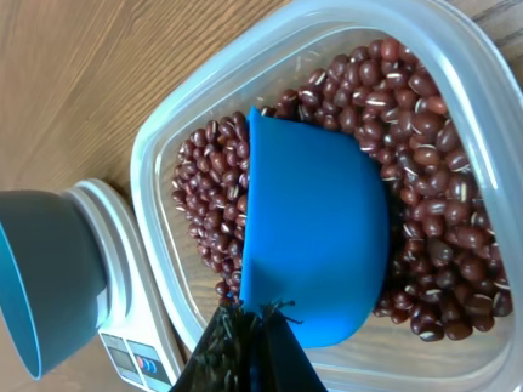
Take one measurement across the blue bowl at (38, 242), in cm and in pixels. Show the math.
Actual span ≈ 13.9 cm
Edges: (20, 191), (72, 352)
Apparent span = √((72 − 20)² + (352 − 191)²) = 169 px
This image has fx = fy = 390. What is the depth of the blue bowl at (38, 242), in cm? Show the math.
Distance from the camera = focal length × actual span ÷ apparent span = 390 × 13.9 ÷ 169 = 32.1 cm
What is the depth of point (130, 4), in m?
0.291
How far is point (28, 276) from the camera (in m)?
0.277
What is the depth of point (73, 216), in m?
0.330
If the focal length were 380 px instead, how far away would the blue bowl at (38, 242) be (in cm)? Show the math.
Distance from the camera = focal length × actual span ÷ apparent span = 380 × 13.9 ÷ 169 = 31.3 cm
